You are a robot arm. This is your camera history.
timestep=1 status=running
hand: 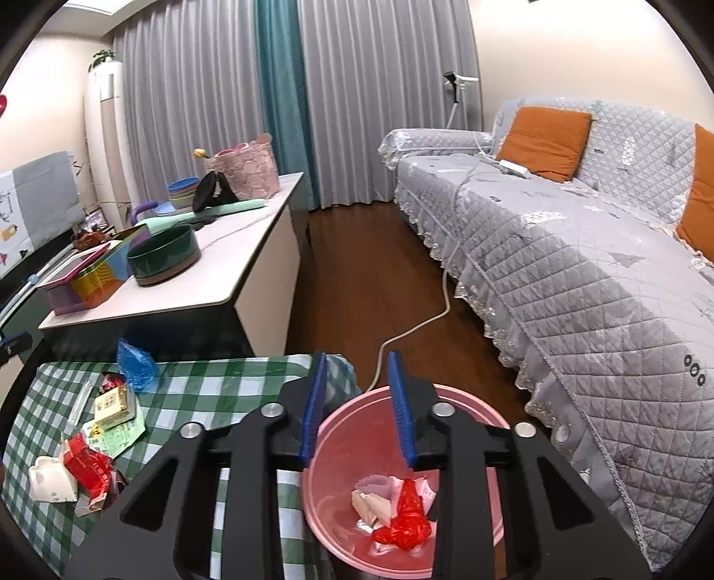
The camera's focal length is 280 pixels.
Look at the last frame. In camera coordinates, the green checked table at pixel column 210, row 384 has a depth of 317 mm.
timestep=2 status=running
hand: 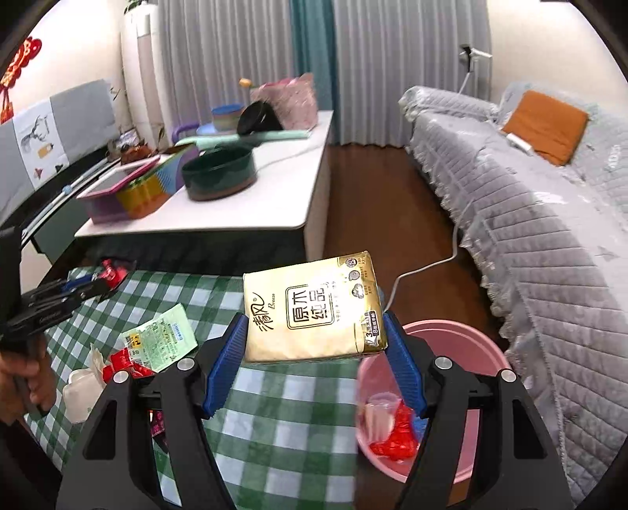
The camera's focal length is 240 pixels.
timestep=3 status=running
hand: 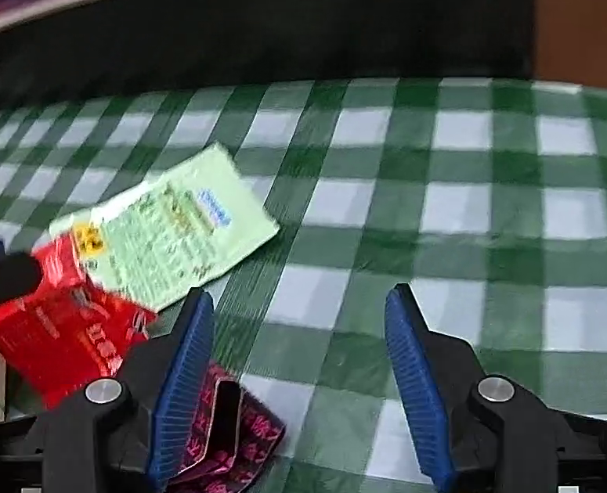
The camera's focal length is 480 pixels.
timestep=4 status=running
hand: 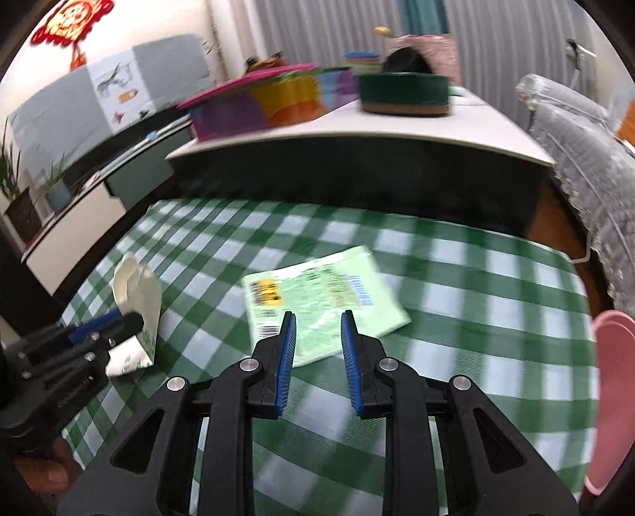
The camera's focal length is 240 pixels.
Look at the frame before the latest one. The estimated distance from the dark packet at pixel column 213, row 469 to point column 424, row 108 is 226 mm.
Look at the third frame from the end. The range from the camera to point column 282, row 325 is 112 mm.
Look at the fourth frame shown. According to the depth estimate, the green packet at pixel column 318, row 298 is 208 mm from the camera.
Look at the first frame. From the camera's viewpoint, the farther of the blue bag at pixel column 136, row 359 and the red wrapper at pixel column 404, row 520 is the red wrapper.
